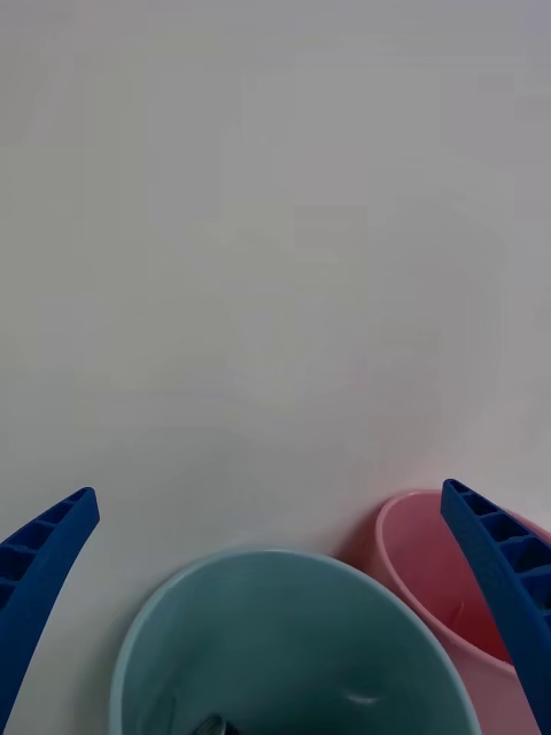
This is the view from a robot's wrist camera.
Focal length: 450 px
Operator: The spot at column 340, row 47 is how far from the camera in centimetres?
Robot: About 19.4 cm
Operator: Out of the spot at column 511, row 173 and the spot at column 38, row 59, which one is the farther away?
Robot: The spot at column 511, row 173
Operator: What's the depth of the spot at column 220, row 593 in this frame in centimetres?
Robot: About 26.5 cm
